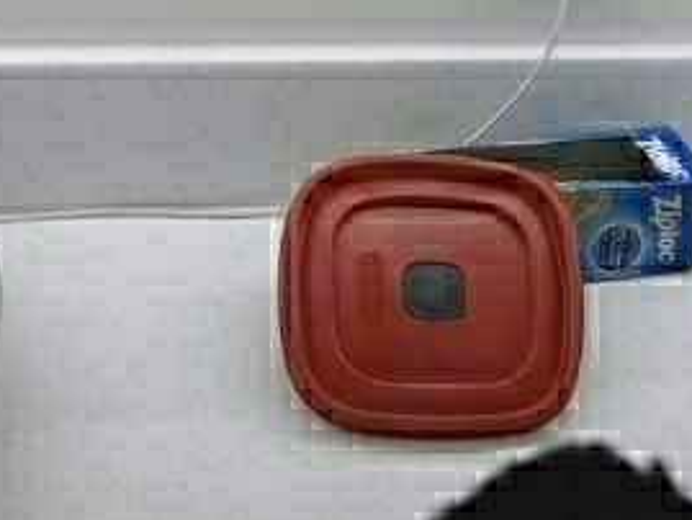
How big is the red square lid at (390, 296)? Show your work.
Actual size: about 13.6 cm
Edges: (281, 296), (580, 296)
Size in the image = 580 - 281 = 299 px
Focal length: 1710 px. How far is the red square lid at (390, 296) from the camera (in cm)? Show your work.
Depth = focal length * actual size / size in the image = 1710 * 13.6 / 299 = 77.8 cm
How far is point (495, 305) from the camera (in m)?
0.79
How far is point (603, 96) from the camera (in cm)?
88.8
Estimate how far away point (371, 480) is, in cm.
73.5
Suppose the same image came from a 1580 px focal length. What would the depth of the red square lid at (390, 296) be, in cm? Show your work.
Depth = focal length * actual size / size in the image = 1580 * 13.6 / 299 = 71.9 cm
